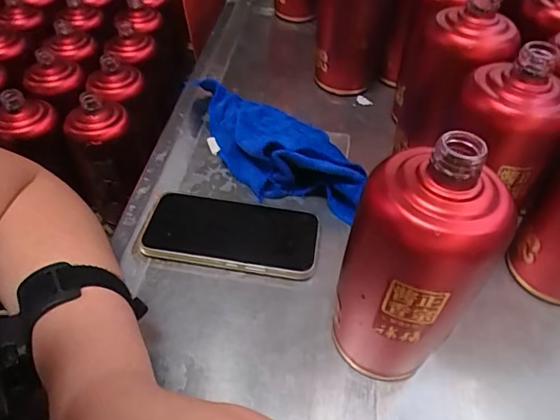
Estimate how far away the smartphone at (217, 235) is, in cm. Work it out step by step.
Edges: (144, 223), (316, 249)
Physical size parallel to the image plane ≈ 16.0 cm
Size in pixels = √((316 - 144)² + (249 - 223)²) = 174 px
Focal length ≈ 450 px
Distance = focal length × physical size / size in pixels = 450 × 16.0 / 174 = 41.4 cm
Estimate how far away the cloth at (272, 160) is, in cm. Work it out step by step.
Edges: (198, 81), (352, 222)
Physical size parallel to the image plane ≈ 22.4 cm
Size in pixels = √((352 - 198)² + (222 - 81)²) = 209 px
Distance = focal length × physical size / size in pixels = 450 × 22.4 / 209 = 48.2 cm
